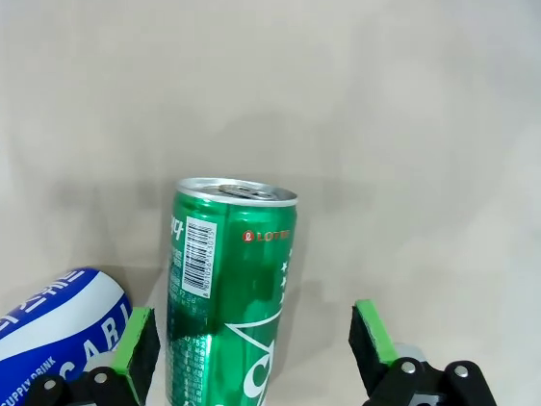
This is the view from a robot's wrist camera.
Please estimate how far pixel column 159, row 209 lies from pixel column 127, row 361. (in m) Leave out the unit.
0.089
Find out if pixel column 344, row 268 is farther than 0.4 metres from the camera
No
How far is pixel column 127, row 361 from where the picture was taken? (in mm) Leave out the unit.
96
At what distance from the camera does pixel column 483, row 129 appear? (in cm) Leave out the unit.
16.1
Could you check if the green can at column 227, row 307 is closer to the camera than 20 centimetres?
Yes
